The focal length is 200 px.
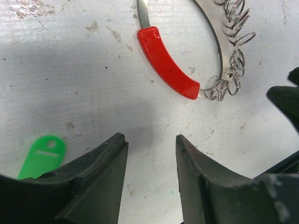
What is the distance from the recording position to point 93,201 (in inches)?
3.01

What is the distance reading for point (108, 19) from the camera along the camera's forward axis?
13.9 centimetres

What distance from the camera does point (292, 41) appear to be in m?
0.27

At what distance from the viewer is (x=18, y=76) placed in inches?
4.76

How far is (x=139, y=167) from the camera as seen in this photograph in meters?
0.18

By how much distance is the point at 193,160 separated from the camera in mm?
90

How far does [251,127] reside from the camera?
0.872 ft

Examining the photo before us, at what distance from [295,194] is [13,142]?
0.477 ft

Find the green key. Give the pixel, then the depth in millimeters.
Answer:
(44, 156), 136 millimeters

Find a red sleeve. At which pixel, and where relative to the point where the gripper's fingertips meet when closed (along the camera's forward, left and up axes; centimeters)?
(165, 63), offset (1.8, -1.3, 5.9)

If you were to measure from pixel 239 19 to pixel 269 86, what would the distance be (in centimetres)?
10.9

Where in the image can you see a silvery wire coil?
(233, 70)

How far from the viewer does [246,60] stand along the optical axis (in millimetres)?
225

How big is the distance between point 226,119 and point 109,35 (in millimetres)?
162

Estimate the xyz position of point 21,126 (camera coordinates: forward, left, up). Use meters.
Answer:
(0.128, 0.080, -0.009)

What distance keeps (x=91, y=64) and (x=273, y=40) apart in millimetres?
223

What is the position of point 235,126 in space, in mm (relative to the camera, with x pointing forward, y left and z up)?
(245, -106, -18)

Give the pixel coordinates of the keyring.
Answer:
(218,44)

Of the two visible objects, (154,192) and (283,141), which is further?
(283,141)

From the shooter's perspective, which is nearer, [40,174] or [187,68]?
[40,174]

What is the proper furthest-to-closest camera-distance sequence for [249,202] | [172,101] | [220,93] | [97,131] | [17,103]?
[220,93] → [172,101] → [97,131] → [17,103] → [249,202]
